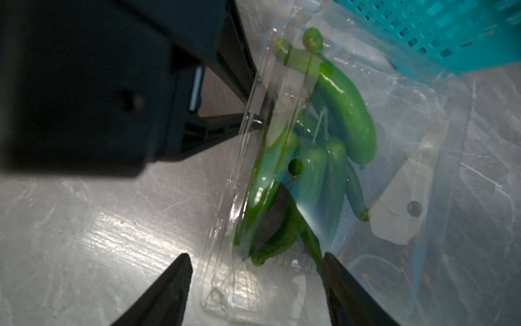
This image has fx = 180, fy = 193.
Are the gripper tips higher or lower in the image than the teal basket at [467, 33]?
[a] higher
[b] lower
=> [b] lower
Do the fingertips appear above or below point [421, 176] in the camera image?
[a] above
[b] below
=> [b] below
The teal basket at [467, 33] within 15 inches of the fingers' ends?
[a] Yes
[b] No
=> [a] Yes
